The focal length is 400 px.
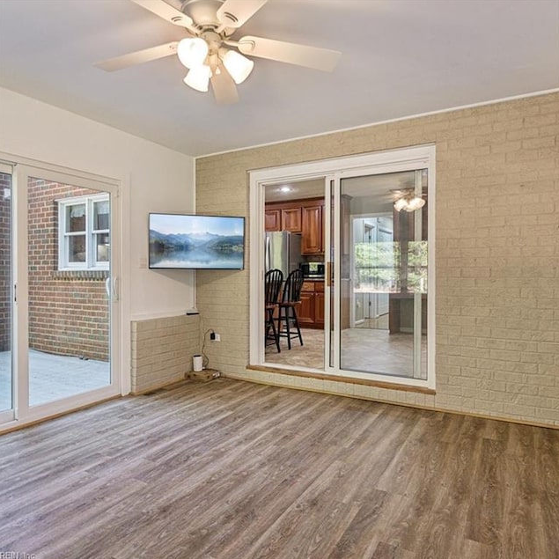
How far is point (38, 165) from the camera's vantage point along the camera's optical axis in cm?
324

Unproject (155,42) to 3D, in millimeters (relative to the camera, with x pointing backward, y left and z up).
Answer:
(-2416, 741, 1414)

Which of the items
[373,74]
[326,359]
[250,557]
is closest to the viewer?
[250,557]

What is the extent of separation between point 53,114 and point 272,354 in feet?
11.8

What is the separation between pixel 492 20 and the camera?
7.09 ft

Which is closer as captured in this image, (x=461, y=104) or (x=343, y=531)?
(x=343, y=531)

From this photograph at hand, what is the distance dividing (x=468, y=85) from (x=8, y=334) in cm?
393

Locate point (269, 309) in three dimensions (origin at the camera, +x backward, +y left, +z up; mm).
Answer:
(-5297, 127, -392)

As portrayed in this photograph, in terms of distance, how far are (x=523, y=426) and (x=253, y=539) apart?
238 centimetres

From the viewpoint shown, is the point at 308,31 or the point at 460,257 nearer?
the point at 308,31

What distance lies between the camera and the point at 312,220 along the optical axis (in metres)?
7.54

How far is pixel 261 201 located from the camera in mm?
4525

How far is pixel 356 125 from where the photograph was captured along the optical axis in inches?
149

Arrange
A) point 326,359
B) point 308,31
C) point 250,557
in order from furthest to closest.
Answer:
point 326,359, point 308,31, point 250,557

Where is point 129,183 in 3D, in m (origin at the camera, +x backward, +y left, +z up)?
(-4.01, 1.48, 0.95)

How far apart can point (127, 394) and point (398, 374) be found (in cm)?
262

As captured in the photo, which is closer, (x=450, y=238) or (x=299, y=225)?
(x=450, y=238)

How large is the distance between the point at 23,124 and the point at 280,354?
3.73 meters

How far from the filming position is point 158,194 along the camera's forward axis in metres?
4.35

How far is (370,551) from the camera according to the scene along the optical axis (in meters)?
1.76

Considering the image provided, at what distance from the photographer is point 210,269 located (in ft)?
14.5

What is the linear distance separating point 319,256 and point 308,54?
231 inches

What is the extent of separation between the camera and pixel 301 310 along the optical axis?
306 inches
